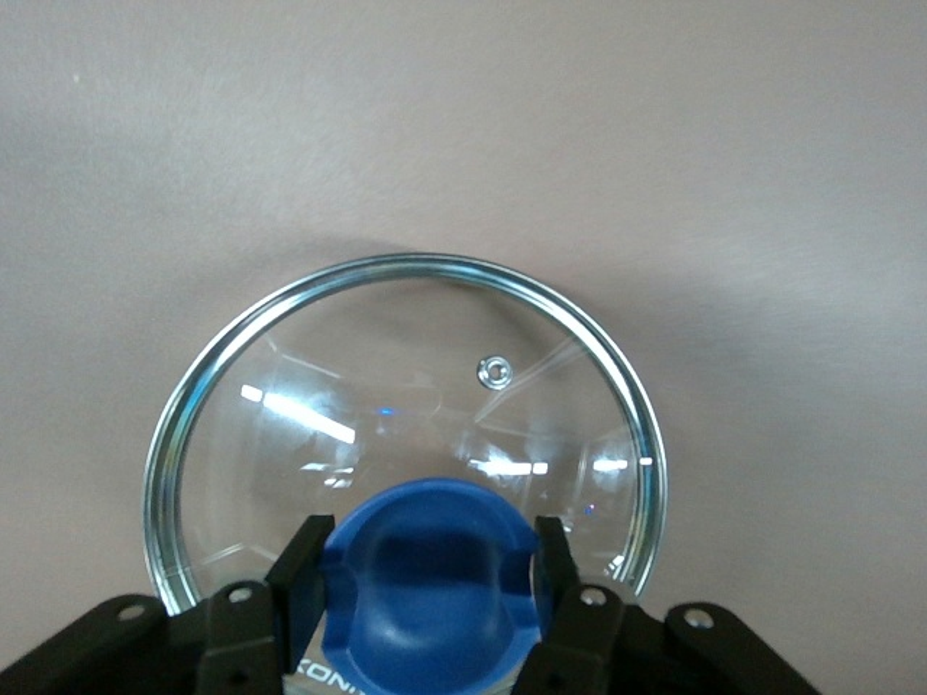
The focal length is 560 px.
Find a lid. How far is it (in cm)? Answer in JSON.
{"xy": [384, 372], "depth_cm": 21.6}
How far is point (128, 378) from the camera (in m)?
0.23
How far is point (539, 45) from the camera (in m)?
0.21
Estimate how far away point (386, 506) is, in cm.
14.0
